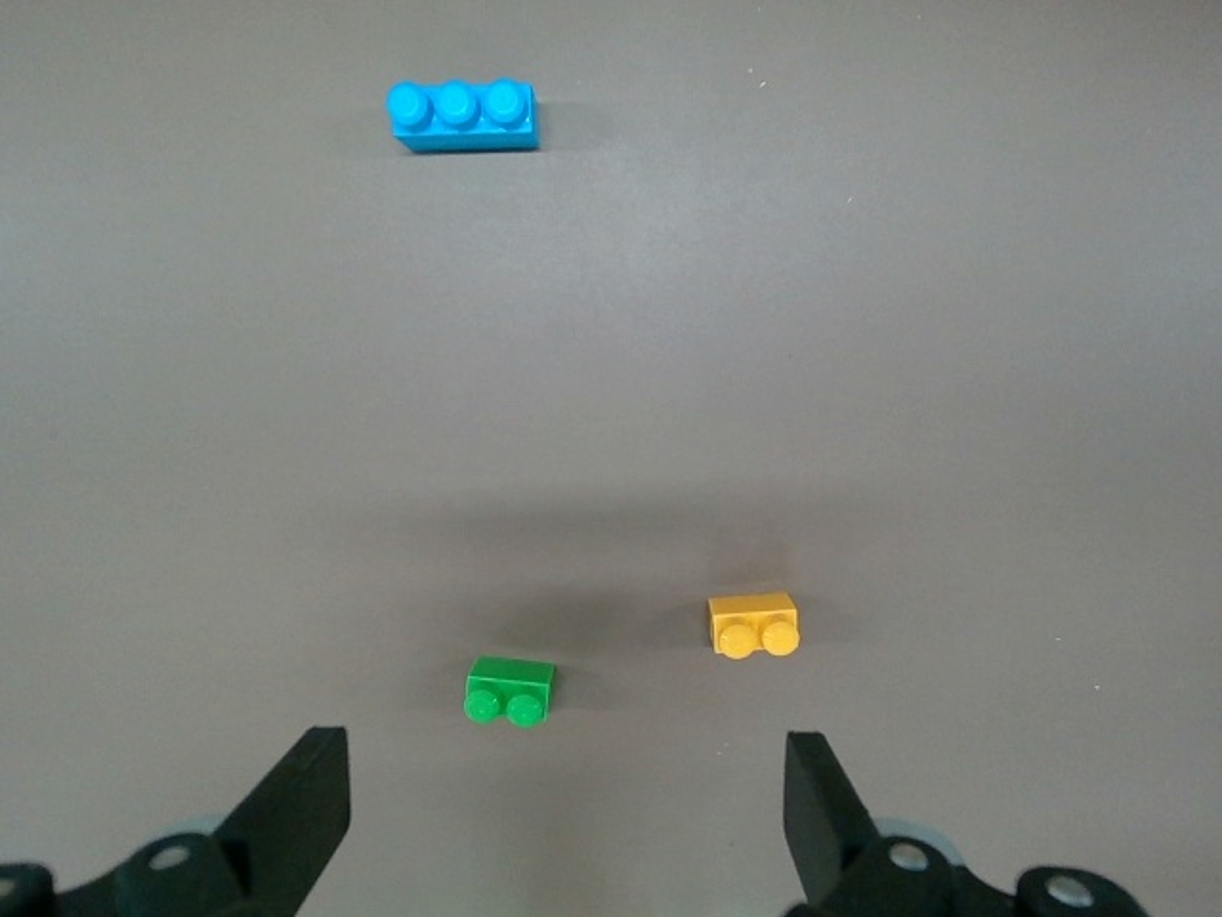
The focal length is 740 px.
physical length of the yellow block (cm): 6.5
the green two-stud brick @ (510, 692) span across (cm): 6.5
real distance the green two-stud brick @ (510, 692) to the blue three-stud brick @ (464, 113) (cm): 40.6
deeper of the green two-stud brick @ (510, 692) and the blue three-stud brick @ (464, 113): green two-stud brick
